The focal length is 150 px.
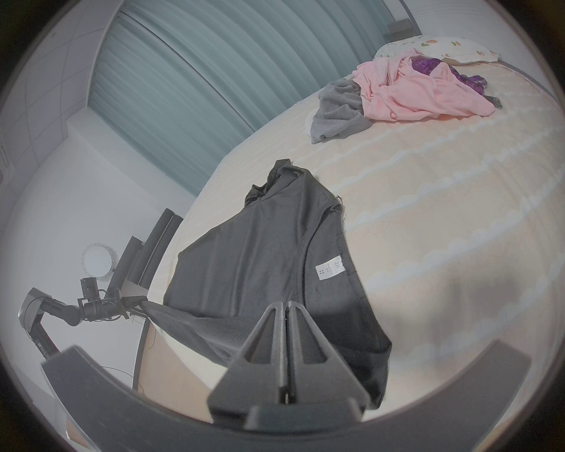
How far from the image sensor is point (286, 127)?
62.2 cm

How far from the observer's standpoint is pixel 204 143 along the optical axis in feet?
5.368

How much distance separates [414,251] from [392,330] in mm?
78

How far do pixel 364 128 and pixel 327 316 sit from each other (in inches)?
13.70

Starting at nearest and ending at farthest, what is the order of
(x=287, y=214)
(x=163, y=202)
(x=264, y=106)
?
1. (x=287, y=214)
2. (x=264, y=106)
3. (x=163, y=202)

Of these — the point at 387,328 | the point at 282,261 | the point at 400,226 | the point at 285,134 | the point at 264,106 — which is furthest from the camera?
the point at 264,106

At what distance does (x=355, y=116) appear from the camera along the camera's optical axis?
25.3cm

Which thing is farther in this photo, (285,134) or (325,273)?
(285,134)

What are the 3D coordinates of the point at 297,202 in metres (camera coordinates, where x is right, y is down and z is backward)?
(0.026, -0.041, -0.256)

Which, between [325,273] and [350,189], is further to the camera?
[350,189]

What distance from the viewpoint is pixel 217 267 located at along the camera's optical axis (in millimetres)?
312

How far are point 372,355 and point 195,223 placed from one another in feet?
2.486

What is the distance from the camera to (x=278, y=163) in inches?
14.49

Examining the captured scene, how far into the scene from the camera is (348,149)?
0.867ft

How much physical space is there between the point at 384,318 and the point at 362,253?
7.1cm

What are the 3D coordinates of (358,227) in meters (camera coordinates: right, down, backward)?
(0.092, 0.002, -0.174)

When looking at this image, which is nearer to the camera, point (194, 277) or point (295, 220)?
point (295, 220)

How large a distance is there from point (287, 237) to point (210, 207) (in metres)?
0.520

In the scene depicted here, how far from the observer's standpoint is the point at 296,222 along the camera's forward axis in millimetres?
231

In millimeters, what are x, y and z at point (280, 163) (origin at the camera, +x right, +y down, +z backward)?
(-4, -154, -360)

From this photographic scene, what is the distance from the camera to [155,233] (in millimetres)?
1799

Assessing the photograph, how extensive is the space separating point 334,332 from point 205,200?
839 mm

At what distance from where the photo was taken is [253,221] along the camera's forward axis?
31.1 centimetres
